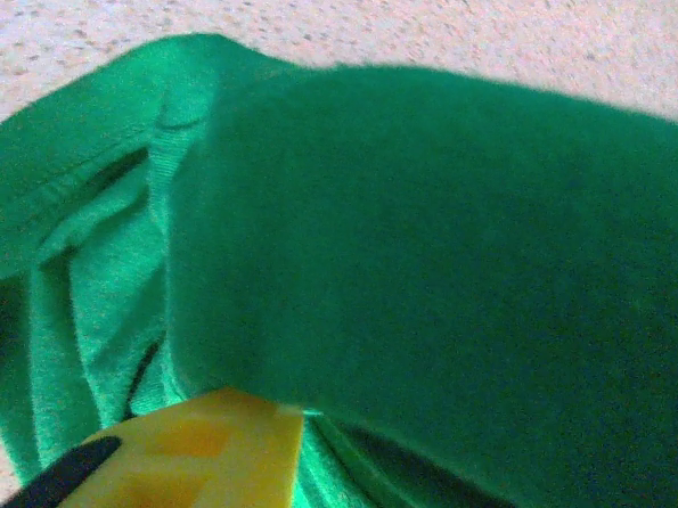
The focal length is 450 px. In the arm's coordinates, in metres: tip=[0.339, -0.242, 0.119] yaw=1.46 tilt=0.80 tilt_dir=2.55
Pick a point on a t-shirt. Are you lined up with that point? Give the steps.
T-shirt: pixel (456, 247)
Spot straight below the gripper: (370, 396)
Gap right in the picture ≈ 0.003 m
Gap up in the picture ≈ 0.027 m
Picture right, in the arm's axes = (cos(yaw), sin(yaw)) = (cos(1.46), sin(1.46)) = (0.111, 0.994)
Picture up, in the arm's axes = (-sin(yaw), cos(yaw)) = (-0.994, 0.111)
Move = gap right × picture right + gap up × picture up = 0.003 × (0.111, 0.994) + 0.027 × (-0.994, 0.111) = (-0.027, 0.006) m
Target = tip + move = (0.339, -0.242) + (-0.027, 0.006) = (0.312, -0.236) m
Distance to move = √((-0.027)² + 0.006²) = 0.028 m
Lined up (within 0.02 m)? 0.028 ≥ 0.02, so no
